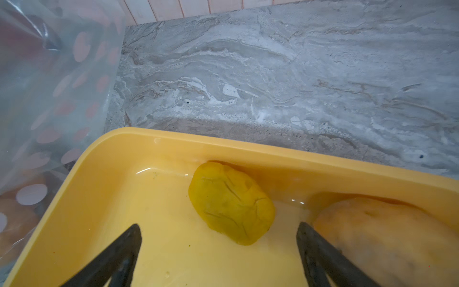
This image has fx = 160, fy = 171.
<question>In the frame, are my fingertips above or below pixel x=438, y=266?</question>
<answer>above</answer>
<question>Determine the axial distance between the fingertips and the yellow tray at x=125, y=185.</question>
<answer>around 4.3 in</answer>
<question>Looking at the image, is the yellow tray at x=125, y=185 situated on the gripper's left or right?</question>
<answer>left</answer>
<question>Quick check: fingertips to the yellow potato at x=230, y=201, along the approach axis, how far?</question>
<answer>around 1.7 in</answer>
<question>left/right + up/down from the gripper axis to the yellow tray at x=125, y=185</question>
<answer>left 5.3 in and down 2.5 in</answer>
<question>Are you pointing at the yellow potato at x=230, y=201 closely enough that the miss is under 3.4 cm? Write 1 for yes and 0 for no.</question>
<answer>1</answer>
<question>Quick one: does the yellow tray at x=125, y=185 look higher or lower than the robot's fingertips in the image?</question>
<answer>higher</answer>
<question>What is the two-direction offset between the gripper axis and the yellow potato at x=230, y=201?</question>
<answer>right 0.3 in and down 0.9 in</answer>
